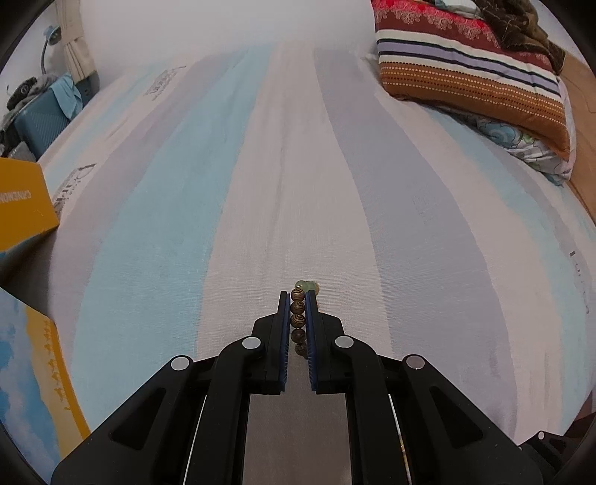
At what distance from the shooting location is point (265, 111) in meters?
0.384

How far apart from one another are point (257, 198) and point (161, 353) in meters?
0.180

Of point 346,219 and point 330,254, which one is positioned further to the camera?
point 346,219

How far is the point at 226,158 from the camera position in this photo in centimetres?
28.9

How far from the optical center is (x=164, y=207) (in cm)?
23.3

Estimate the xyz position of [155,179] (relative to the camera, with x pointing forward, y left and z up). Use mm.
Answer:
(265, 195, 91)

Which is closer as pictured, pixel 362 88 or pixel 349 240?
pixel 349 240

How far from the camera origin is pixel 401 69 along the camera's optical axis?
430 millimetres

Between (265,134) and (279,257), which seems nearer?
(279,257)

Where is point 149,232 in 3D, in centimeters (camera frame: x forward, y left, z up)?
(21.1, 15.9, 1.4)

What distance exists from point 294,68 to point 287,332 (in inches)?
28.92

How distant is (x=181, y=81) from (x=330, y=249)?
73.8 cm

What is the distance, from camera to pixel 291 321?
0.378 feet

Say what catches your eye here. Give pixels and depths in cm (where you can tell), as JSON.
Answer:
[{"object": "wooden-bead bracelet", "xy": [298, 321]}, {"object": "yellow box", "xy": [22, 202]}, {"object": "striped bedsheet", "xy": [231, 194], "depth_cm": 24.5}, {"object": "striped pillow", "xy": [473, 78]}]

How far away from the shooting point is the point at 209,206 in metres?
0.233

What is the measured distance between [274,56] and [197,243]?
0.793m

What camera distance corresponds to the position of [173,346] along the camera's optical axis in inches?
5.83

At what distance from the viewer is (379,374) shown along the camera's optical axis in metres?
0.061
